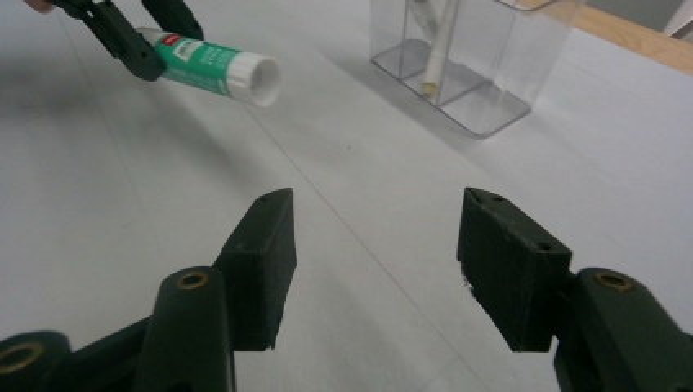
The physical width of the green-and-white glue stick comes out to 2.2 cm.
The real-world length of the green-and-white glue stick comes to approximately 6.9 cm.
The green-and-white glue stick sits 17.3 cm from the camera.
